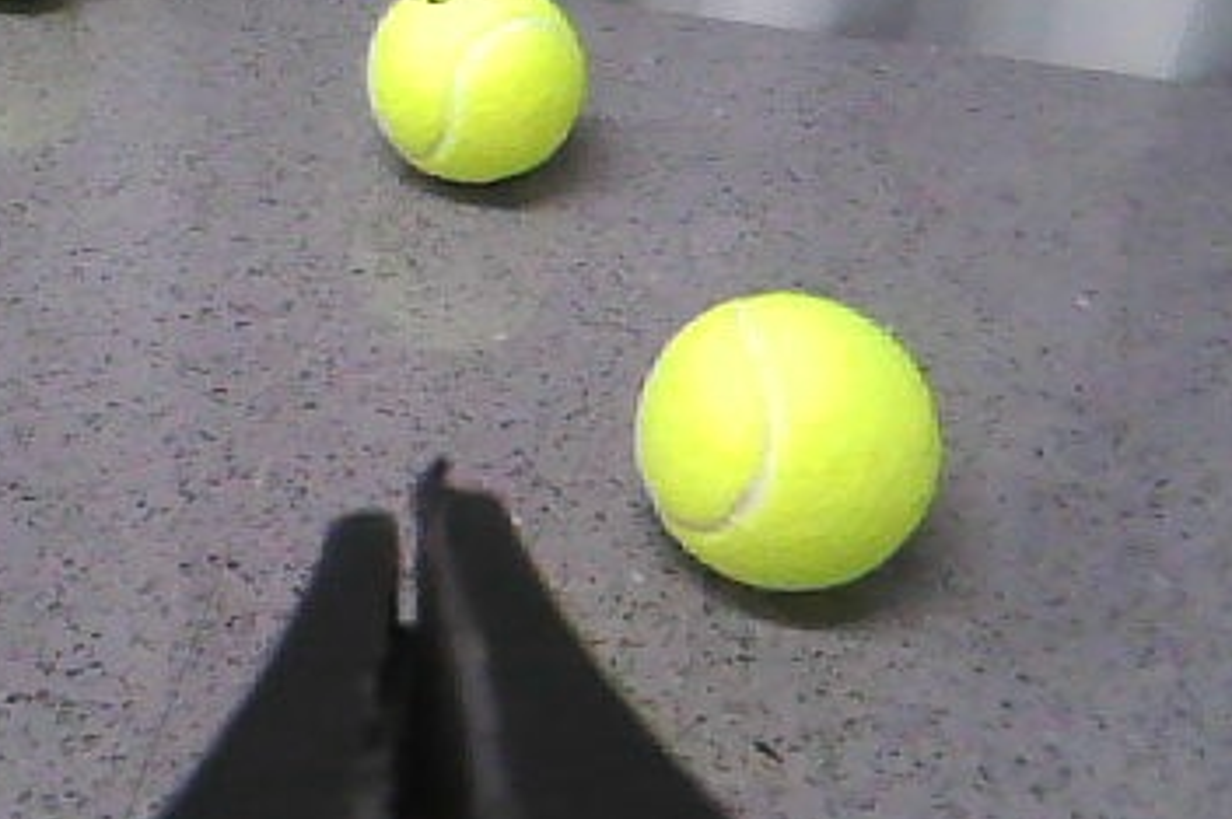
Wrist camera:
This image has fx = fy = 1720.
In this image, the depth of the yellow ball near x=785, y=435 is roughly thirty-seven centimetres.
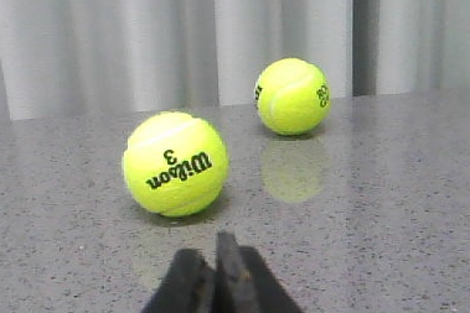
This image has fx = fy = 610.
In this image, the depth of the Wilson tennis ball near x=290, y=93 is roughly fifty-two centimetres.
